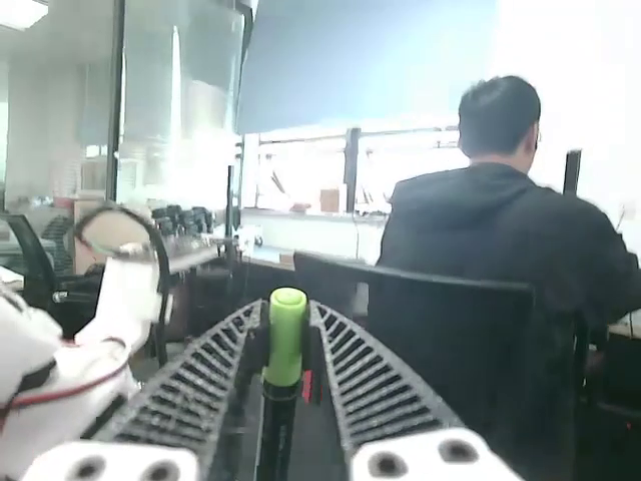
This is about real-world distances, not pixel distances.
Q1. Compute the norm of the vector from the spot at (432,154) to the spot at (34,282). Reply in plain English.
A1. As the crow flies, the spot at (432,154) to the spot at (34,282) is 4.3 ft.

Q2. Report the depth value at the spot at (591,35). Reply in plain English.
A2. The distance from the camera to the spot at (591,35) comes out to 4.6 ft.

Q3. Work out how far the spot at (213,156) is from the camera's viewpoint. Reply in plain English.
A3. Seen from the camera, the spot at (213,156) lies at a depth of 7.0 ft.

